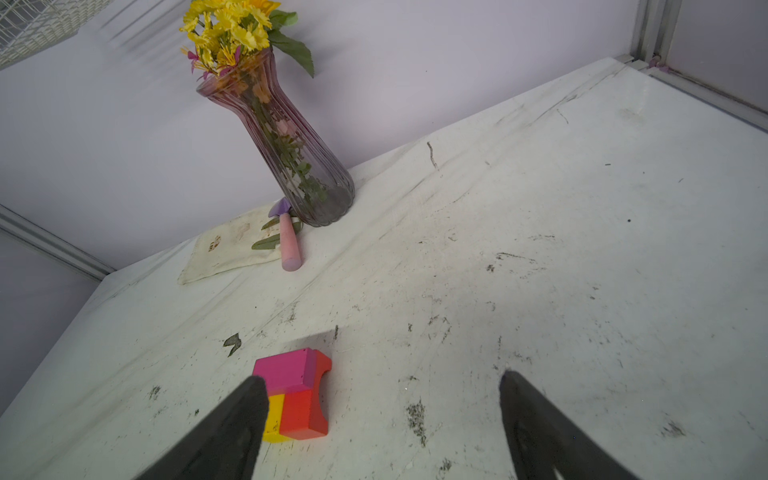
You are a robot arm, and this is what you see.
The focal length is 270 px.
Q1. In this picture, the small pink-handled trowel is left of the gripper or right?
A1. left

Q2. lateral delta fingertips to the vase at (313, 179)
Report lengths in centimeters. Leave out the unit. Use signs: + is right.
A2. -8.7

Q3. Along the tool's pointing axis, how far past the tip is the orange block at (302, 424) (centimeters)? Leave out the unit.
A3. 6.8

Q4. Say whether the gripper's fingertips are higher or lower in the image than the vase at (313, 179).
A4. lower

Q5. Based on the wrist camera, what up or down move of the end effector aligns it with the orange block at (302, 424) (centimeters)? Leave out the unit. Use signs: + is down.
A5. +13.9

